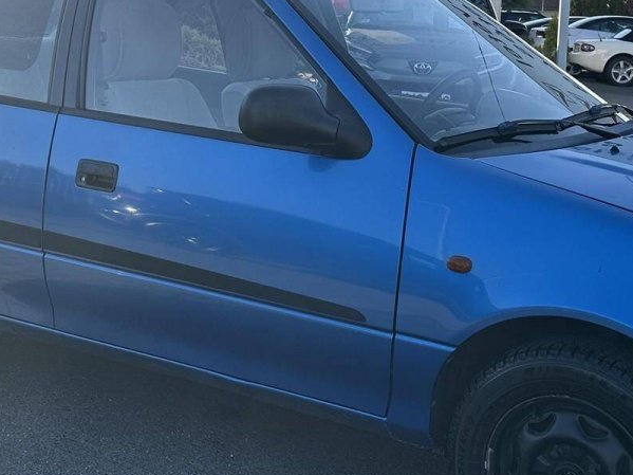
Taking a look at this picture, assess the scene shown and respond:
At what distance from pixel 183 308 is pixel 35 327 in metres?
0.73

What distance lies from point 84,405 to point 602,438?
2096 millimetres

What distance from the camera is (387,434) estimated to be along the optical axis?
294 cm

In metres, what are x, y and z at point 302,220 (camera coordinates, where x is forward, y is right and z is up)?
(2.81, -0.04, 0.05)

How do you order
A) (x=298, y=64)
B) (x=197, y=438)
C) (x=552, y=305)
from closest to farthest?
(x=552, y=305) < (x=298, y=64) < (x=197, y=438)

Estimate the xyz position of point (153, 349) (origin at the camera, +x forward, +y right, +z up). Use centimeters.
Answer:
(326, -51, -35)

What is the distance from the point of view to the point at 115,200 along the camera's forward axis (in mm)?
3158

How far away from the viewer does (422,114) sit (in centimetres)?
288

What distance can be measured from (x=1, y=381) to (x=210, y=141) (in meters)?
1.69

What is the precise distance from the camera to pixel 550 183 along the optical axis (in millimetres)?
2608

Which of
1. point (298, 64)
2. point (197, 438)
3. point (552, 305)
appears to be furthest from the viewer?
point (197, 438)

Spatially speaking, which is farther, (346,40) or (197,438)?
(197,438)

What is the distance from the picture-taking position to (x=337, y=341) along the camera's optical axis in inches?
111

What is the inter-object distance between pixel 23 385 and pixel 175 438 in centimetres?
83

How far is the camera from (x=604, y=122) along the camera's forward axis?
3391 millimetres

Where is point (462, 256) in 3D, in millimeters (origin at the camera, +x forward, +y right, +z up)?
(2604, 376, -48)

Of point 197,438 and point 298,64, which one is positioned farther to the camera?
point 197,438

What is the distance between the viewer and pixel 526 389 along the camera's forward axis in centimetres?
255

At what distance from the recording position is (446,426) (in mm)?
2807

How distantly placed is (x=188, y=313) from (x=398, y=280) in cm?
73

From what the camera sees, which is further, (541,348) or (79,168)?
(79,168)

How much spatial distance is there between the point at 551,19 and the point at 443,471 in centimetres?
2412

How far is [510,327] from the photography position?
2596mm
